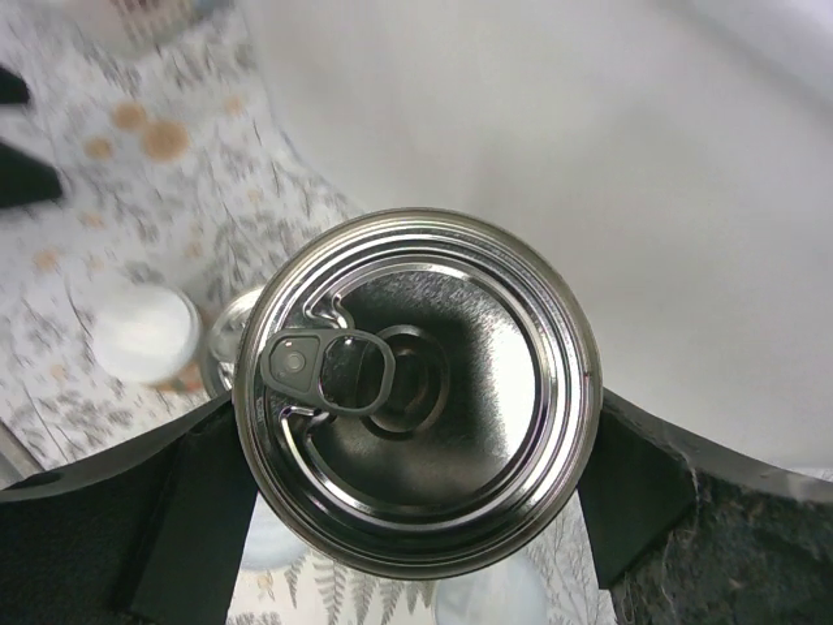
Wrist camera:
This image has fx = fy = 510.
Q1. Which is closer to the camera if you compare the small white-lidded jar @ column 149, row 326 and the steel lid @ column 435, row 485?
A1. steel lid

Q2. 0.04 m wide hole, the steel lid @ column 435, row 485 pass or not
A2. no

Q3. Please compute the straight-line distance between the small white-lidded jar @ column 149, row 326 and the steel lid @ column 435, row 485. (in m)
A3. 0.275

